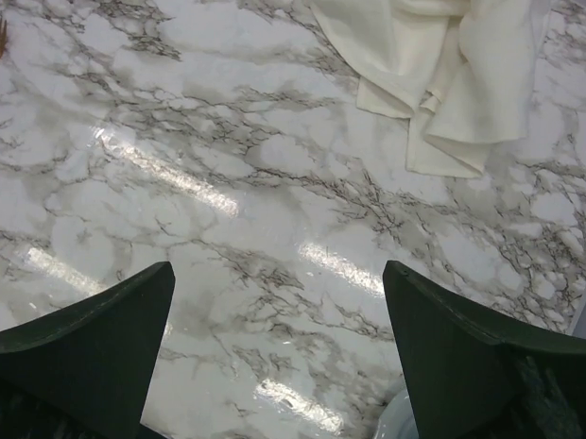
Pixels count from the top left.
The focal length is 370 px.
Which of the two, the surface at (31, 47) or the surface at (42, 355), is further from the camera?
surface at (31, 47)
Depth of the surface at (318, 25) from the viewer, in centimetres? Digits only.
46.1
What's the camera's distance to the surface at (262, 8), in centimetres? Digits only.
46.0
